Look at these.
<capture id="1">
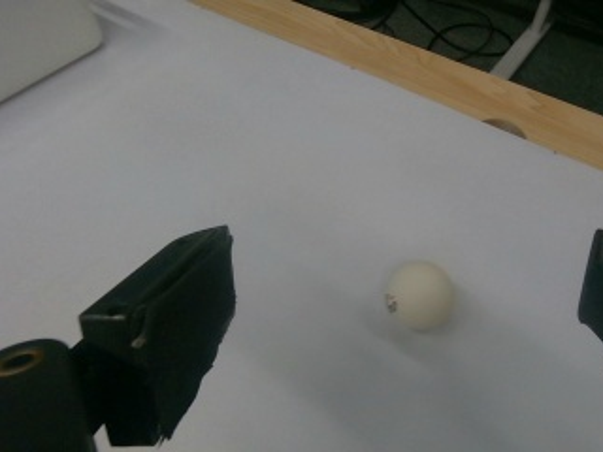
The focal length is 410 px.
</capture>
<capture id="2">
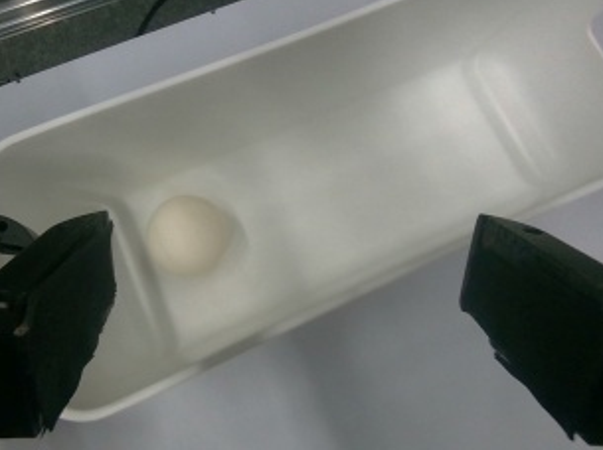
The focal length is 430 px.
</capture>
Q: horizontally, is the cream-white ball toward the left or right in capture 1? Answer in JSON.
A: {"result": "right"}
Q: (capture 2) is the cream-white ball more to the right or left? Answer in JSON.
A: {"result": "left"}
